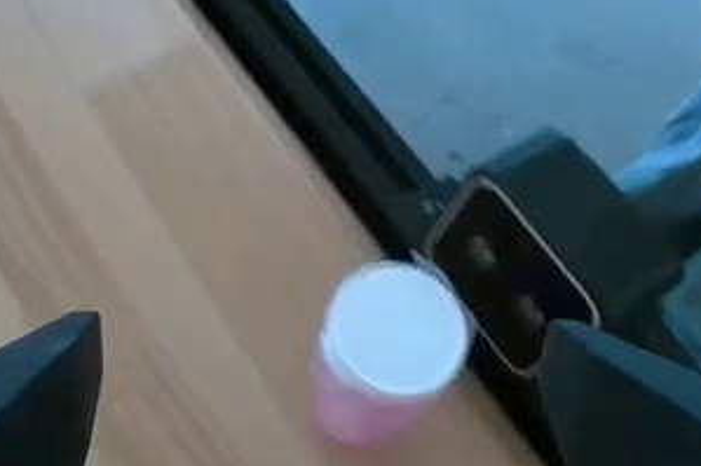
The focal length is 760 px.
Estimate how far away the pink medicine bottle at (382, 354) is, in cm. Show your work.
Actual size ≈ 2.7 cm
Opposite edges: (320, 340), (459, 372)
Apparent size = sqrt((459 - 320)^2 + (372 - 340)^2) = 143 px
Distance from the camera = focal length * actual size / apparent size = 760 * 2.7 / 143 = 14.3 cm
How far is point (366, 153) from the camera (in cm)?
24.0
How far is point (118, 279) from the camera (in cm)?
21.8
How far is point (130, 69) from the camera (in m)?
0.253
